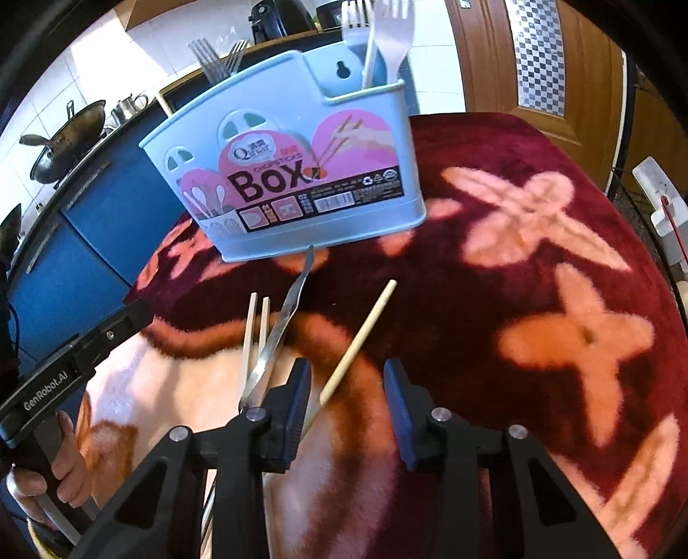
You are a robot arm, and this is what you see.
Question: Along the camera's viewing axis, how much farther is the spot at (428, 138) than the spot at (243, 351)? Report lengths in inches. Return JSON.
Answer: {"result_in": 4.6}

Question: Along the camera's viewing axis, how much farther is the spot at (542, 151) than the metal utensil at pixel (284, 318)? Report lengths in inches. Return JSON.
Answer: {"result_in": 2.3}

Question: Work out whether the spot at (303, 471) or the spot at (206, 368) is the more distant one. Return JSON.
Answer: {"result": "spot at (206, 368)"}

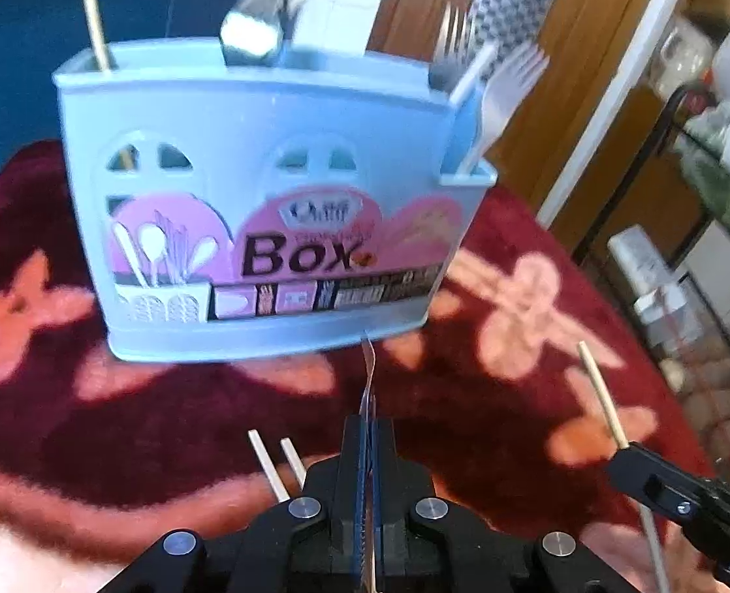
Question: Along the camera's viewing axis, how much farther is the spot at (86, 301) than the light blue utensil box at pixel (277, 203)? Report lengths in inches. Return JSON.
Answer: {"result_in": 2.1}

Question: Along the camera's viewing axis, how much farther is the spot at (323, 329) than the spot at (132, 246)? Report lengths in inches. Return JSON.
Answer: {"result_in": 2.9}

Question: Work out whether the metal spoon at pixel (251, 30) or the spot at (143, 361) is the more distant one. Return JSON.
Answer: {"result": "spot at (143, 361)"}

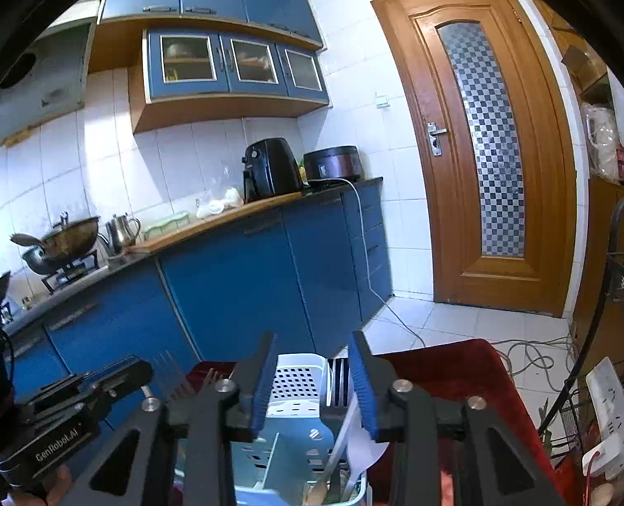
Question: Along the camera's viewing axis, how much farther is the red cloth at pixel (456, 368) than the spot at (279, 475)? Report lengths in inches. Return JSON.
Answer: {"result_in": 6.6}

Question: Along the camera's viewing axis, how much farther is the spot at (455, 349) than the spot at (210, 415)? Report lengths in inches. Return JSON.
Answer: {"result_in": 11.2}

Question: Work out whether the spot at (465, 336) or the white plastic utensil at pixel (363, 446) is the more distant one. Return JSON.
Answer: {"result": "spot at (465, 336)"}

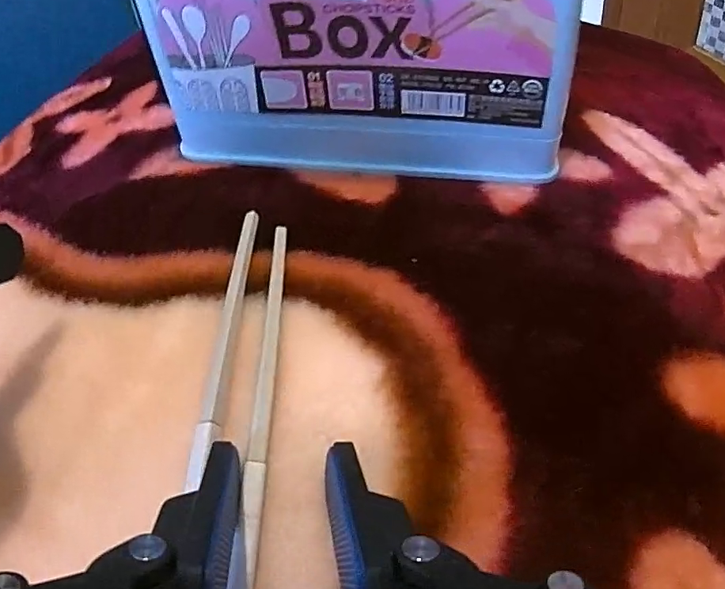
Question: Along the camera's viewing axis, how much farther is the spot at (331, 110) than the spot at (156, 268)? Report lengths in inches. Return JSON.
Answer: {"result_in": 1.1}

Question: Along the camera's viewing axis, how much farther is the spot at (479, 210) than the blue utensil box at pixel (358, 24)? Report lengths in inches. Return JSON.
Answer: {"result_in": 1.1}

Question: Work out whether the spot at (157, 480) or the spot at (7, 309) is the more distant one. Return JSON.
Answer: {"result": "spot at (7, 309)"}

